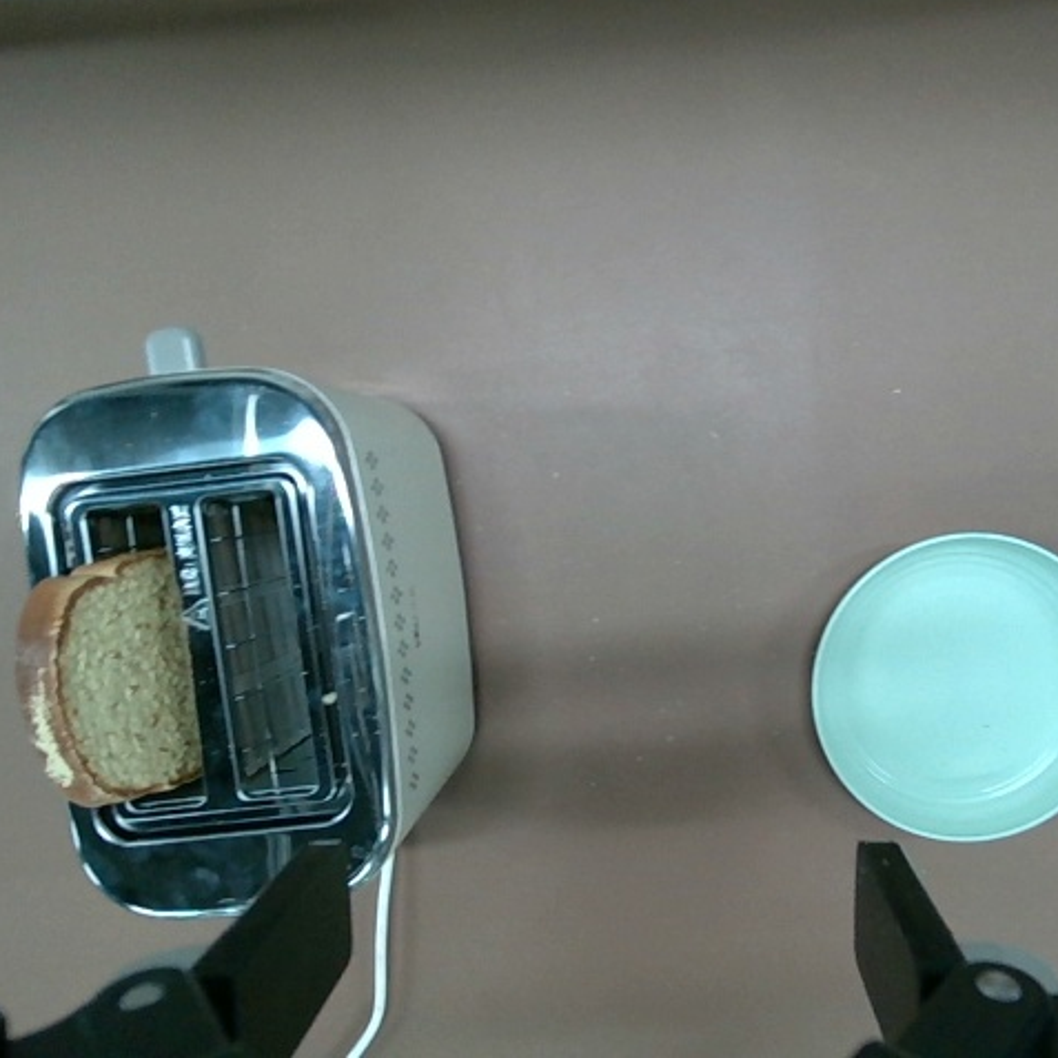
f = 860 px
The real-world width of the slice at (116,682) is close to 7.4 cm.
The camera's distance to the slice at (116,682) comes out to 36.6 cm.
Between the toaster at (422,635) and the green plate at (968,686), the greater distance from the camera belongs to the green plate.
